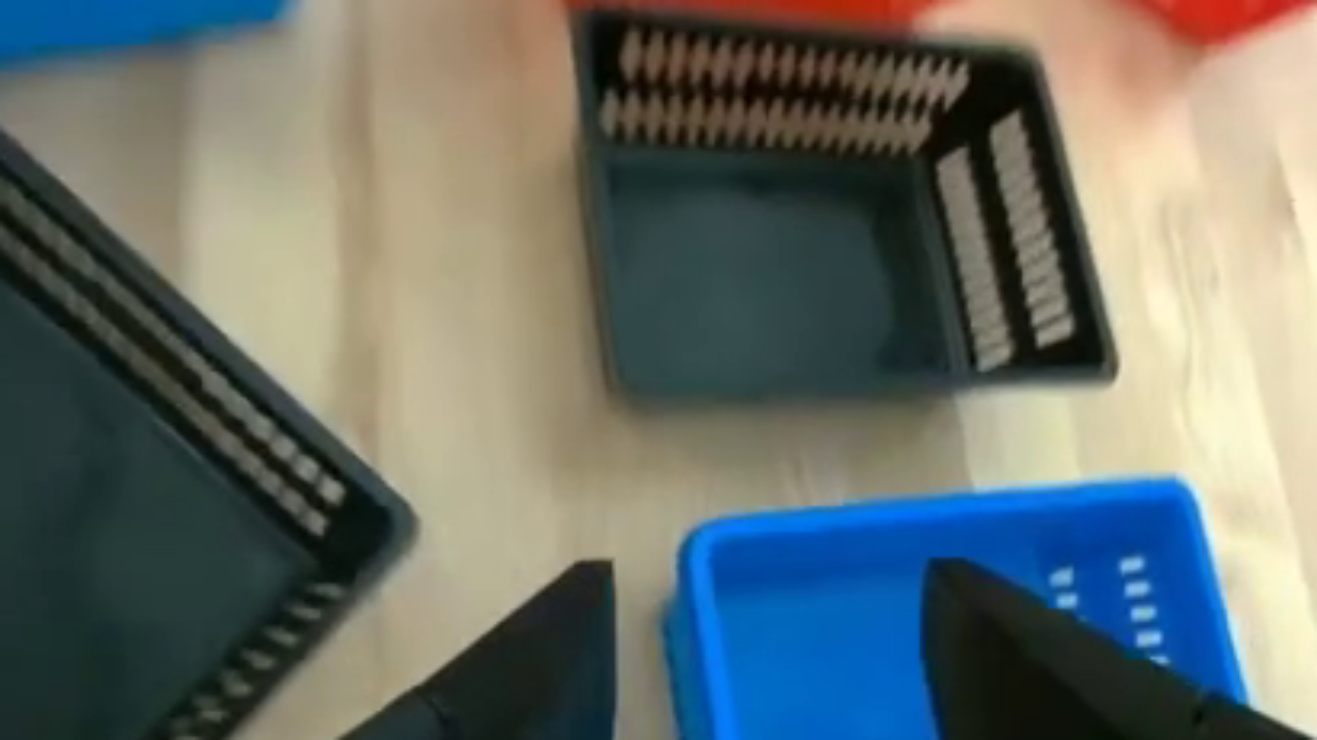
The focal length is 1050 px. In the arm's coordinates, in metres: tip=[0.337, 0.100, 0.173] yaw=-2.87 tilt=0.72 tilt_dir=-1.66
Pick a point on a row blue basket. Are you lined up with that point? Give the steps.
Row blue basket: pixel (831, 699)
Going straight down, the gripper lands at: (520, 691)
Offset right in the image ≈ 0.089 m
Offset up in the image ≈ -0.001 m
Image right, in the arm's axes = (cos(yaw), sin(yaw)) = (cos(-2.87), sin(-2.87)) = (-0.963, -0.268)
Image up, in the arm's axes = (-sin(yaw), cos(yaw)) = (0.268, -0.963)
Move = offset right × image right + offset up × image up = 0.089 × (-0.963, -0.268) + (-0.001) × (0.268, -0.963) = (-0.086, -0.023) m
Target = tip + move = (0.337, 0.100) + (-0.086, -0.023) = (0.251, 0.077) m
Distance to move = √((-0.086)² + (-0.023)²) = 0.089 m
Lined up (within 0.02 m)? 0.089 ≥ 0.02, so no
